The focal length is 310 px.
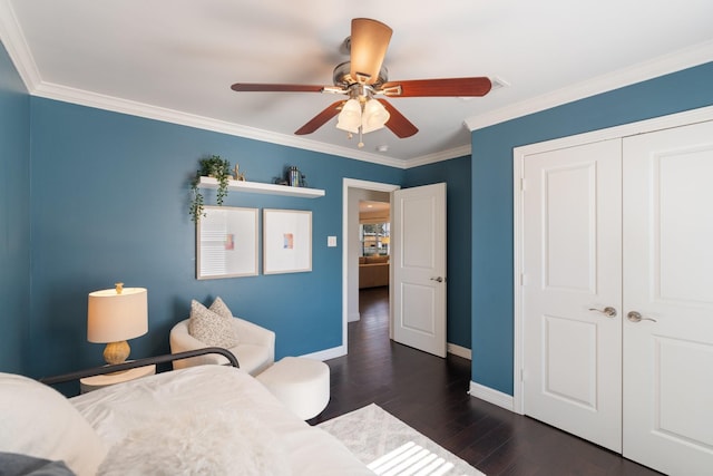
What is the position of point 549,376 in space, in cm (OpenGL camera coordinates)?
(151, -108, -244)

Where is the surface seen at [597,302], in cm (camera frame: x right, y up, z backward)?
(171, -46, -222)

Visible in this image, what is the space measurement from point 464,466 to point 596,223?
1.88 m

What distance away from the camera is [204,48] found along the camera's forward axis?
1838 mm

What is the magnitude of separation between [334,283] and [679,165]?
10.3 ft

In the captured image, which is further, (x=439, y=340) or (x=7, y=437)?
(x=439, y=340)

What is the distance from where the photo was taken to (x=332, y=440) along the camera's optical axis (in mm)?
1188

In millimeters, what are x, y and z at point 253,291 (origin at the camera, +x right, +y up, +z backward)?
(-1063, -552, -3219)

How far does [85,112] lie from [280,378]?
2543 mm

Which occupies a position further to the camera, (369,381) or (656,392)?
(369,381)

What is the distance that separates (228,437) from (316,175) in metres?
3.14

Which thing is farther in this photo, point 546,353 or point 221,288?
point 221,288

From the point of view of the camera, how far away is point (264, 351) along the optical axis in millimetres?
2533

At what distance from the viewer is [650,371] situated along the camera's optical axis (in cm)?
200

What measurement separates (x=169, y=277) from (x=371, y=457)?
2.19m

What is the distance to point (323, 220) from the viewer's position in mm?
3750

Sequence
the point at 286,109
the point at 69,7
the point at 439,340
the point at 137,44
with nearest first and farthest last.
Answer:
1. the point at 69,7
2. the point at 137,44
3. the point at 286,109
4. the point at 439,340

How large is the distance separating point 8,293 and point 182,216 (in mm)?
1237

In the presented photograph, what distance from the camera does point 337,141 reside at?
356 centimetres

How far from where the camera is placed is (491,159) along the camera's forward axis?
9.21 feet

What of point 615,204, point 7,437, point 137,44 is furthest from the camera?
point 615,204

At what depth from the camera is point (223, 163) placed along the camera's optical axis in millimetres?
2869

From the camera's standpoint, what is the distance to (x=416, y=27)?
1.61m
